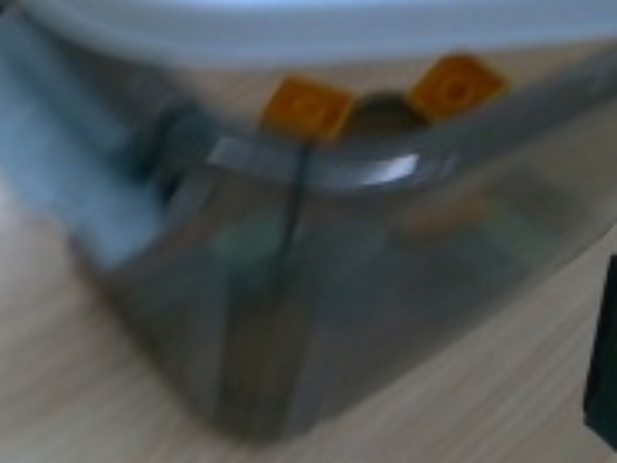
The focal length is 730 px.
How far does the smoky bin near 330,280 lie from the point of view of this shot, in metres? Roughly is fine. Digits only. 0.15
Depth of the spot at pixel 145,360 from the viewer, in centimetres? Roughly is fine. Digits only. 23
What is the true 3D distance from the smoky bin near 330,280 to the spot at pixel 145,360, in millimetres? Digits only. 107
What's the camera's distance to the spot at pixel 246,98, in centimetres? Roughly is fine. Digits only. 33
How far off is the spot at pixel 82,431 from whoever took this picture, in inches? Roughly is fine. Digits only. 8
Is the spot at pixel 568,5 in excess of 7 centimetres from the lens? yes
